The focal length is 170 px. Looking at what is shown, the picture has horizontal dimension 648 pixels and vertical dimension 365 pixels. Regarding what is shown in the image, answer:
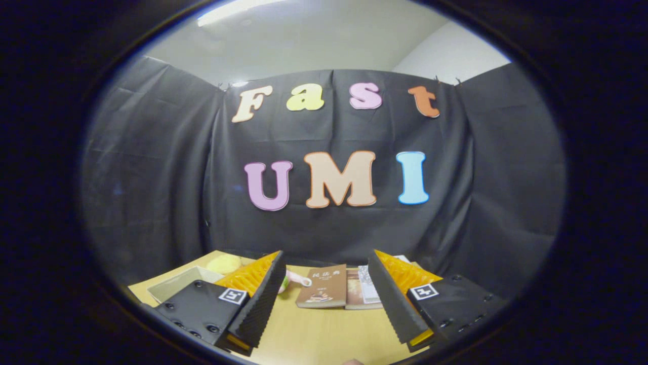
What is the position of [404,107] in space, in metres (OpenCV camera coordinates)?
(0.477, -0.587, 0.845)

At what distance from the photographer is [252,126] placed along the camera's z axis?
3.082ft

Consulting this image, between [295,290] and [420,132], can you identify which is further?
[420,132]

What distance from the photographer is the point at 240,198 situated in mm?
931

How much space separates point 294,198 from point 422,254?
823 millimetres

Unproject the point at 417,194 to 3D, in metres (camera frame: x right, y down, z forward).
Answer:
(0.482, 0.037, 0.807)

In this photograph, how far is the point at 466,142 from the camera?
2.464ft

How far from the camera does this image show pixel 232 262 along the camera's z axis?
0.567m

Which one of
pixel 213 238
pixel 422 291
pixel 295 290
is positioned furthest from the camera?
pixel 213 238

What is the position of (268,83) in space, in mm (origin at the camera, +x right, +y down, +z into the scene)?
(-452, -912, 950)

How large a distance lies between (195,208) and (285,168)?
0.703 metres

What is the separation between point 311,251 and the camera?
889 mm

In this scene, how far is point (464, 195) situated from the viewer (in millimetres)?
742

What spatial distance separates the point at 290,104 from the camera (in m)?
0.918

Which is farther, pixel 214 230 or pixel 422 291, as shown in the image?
pixel 214 230

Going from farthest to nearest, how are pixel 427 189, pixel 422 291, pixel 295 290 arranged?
pixel 427 189
pixel 295 290
pixel 422 291

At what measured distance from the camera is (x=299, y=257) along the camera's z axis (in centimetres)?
89.4

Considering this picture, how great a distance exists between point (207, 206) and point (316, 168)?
81.3 centimetres

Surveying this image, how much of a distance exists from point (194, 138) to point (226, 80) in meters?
0.779

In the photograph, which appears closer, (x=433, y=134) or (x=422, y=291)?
(x=422, y=291)

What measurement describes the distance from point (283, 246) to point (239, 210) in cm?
37.7

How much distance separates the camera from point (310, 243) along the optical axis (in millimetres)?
891

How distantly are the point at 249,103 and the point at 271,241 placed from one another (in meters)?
1.089
